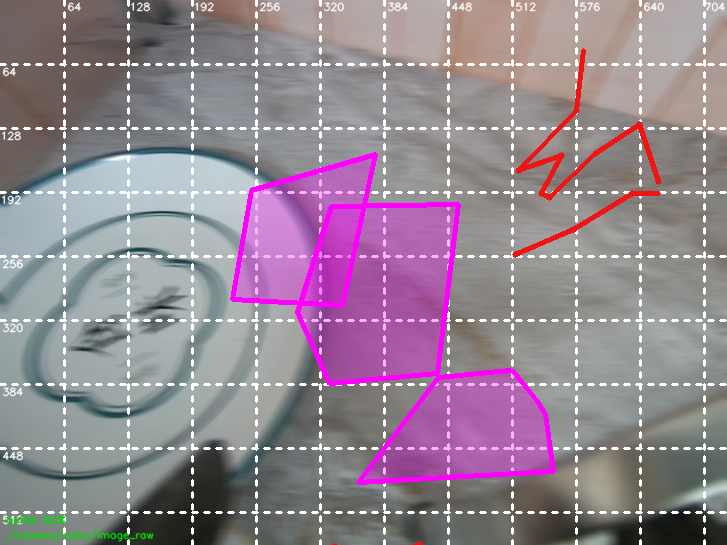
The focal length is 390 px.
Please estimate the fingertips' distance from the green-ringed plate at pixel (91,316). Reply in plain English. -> About 8.0 inches.
